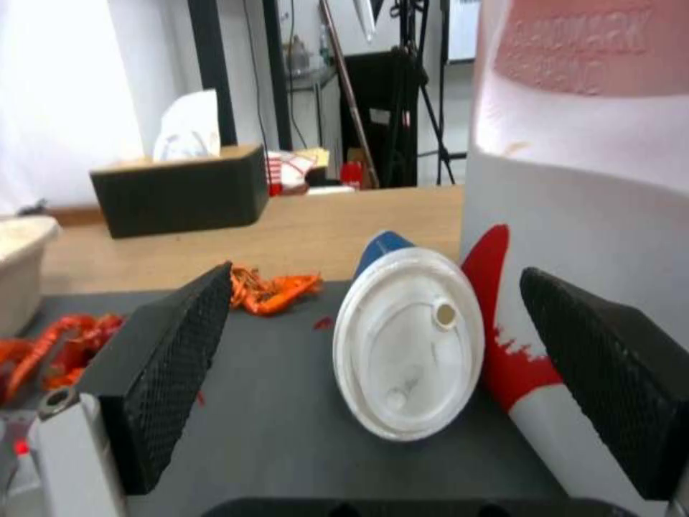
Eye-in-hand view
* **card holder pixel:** can't see any card holder
* **pixel column 385, row 416 camera range:** 212 mm
* **straight-line distance pixel column 2, row 127 to pixel column 168, row 406:** 794 mm
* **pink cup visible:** false
